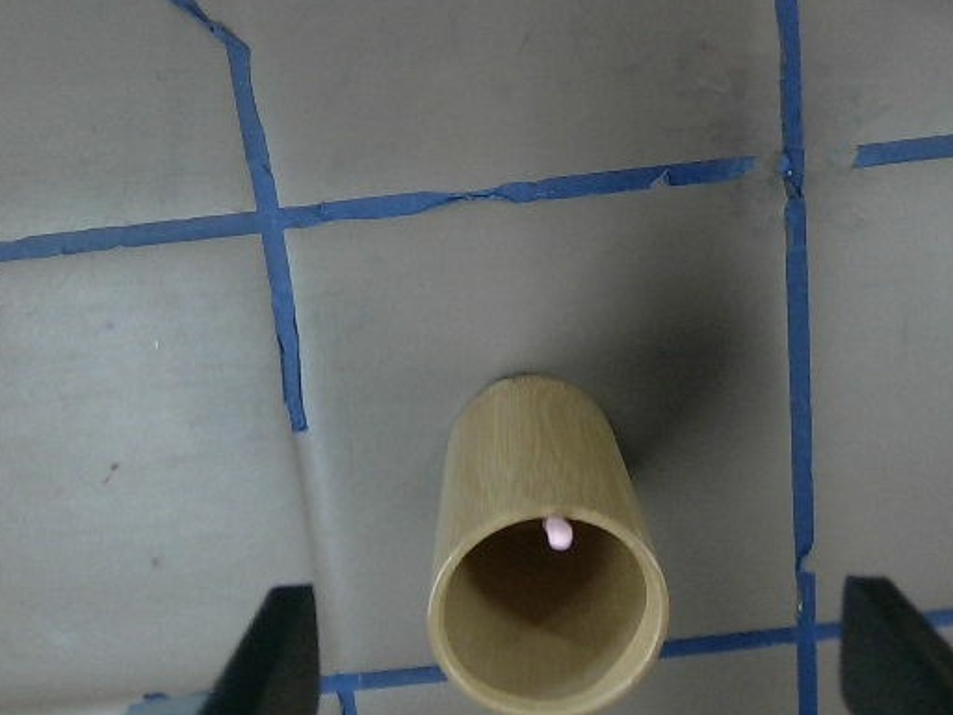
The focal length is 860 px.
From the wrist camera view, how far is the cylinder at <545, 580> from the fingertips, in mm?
Roughly 223 mm.
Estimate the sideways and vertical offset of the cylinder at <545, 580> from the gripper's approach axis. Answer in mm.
Right: 2 mm, down: 87 mm.
